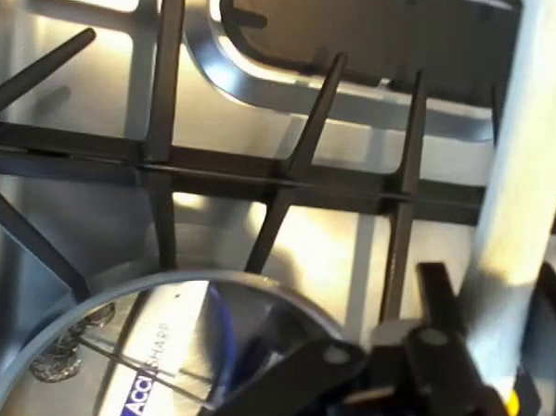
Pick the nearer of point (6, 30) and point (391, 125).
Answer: From the camera's viewpoint, the closer of point (6, 30) and point (391, 125) is point (6, 30).
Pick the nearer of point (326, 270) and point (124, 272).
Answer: From the camera's viewpoint, the closer of point (326, 270) and point (124, 272) is point (124, 272).
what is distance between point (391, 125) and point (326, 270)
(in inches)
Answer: The distance of point (391, 125) from point (326, 270) is about 4.4 in.
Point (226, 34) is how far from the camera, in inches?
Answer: The camera is separated from point (226, 34) by 17.3 in.
